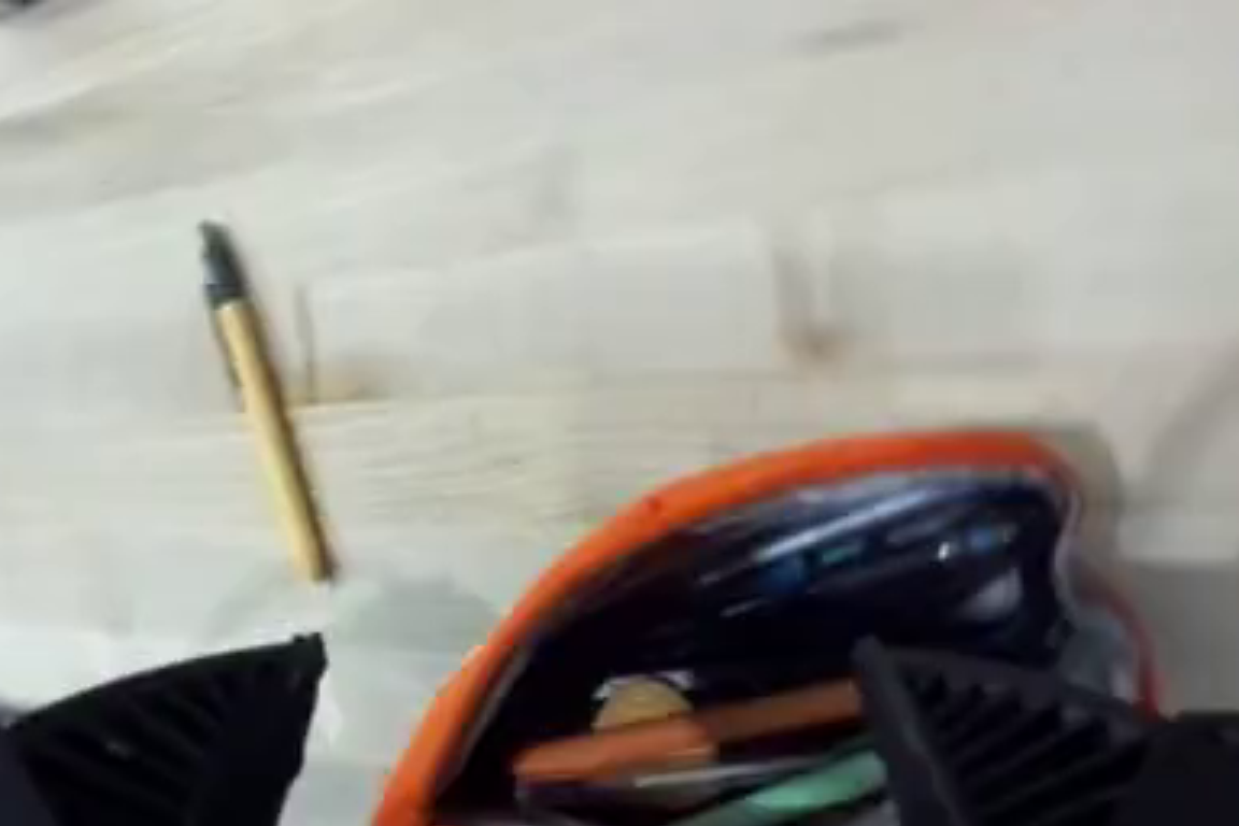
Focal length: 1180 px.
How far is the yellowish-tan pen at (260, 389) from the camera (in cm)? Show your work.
Real size ~ 14.9 cm
Edges: (205, 223), (324, 581)
Apparent size = sqrt((324 - 205)**2 + (581 - 223)**2) = 377 px
Distance = focal length * real size / apparent size = 1180 * 14.9 / 377 = 46.6 cm
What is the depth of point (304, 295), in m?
0.447
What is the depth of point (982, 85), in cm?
32.1
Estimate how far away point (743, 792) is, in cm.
33.7
